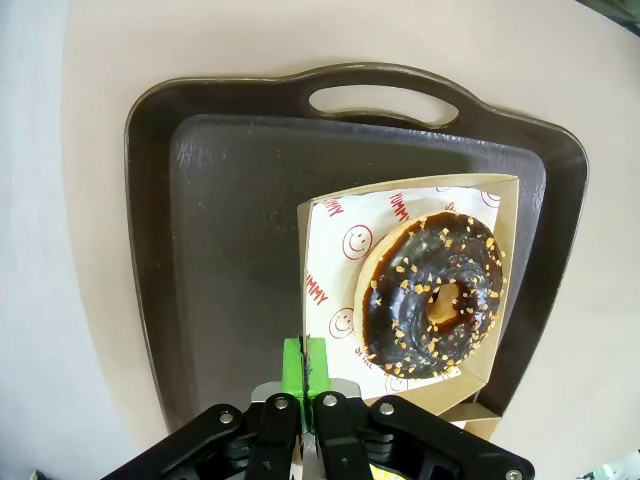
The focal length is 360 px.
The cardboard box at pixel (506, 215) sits 18.9 cm from the camera.
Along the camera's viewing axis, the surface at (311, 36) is 18.8 cm out.
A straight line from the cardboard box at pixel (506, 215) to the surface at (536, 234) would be 6.9 cm long.
